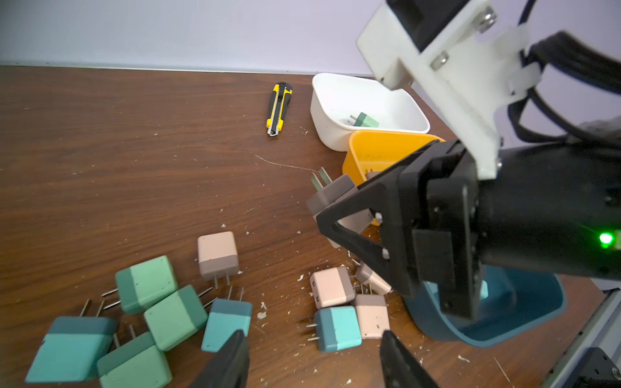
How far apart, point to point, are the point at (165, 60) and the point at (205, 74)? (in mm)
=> Around 75 millimetres.
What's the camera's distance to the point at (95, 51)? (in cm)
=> About 38.7 centimetres from the camera.
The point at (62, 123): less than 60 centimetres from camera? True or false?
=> true
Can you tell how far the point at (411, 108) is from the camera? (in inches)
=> Its depth is about 19.9 inches.
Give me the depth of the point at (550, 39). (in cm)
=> About 8.2 centimetres from the camera.
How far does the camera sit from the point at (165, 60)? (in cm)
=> Depth: 43.8 centimetres.
